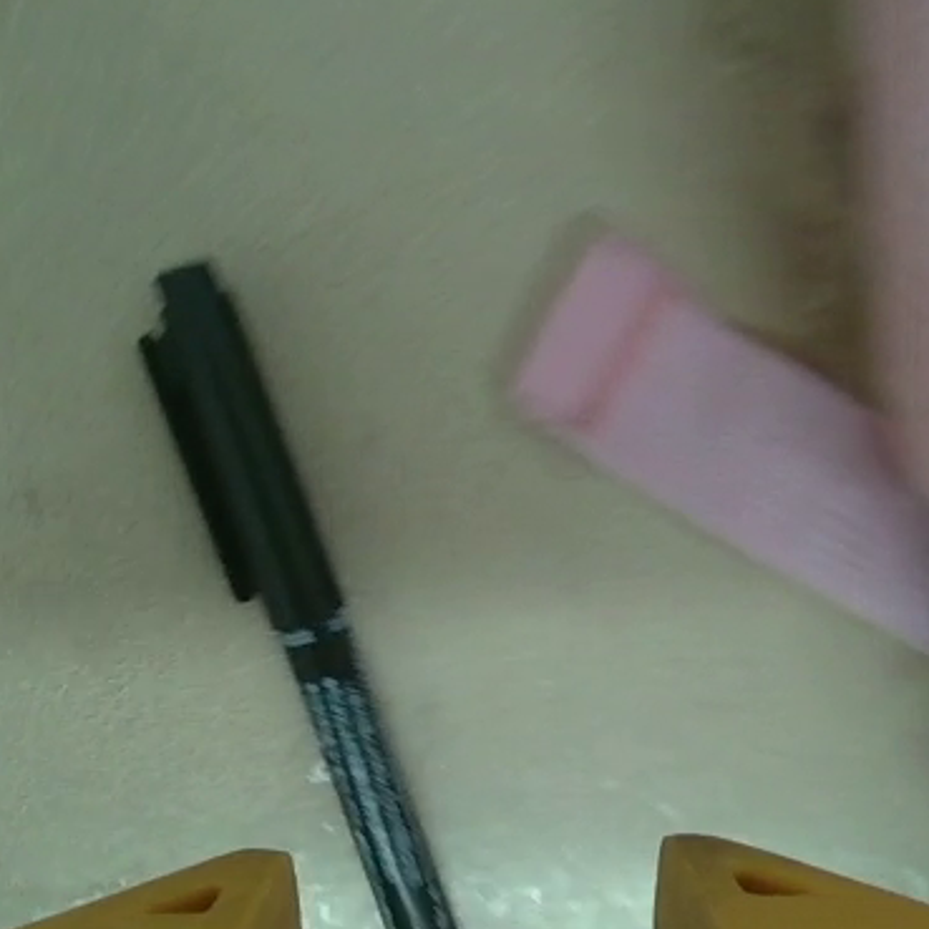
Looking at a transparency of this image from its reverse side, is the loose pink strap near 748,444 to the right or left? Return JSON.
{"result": "left"}
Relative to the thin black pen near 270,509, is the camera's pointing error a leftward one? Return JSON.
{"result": "no"}
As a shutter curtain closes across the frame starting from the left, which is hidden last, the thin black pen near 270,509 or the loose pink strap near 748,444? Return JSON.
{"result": "the loose pink strap"}
